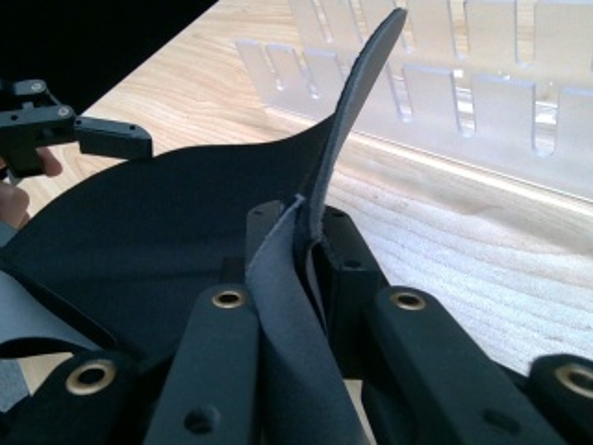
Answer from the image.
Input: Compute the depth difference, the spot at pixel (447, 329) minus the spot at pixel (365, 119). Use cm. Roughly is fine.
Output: -22
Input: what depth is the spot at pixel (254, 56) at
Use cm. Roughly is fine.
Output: 32
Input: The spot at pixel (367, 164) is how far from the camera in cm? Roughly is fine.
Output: 29
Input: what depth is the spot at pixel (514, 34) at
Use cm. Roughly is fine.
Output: 24
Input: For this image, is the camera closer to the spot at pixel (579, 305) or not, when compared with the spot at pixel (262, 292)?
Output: no
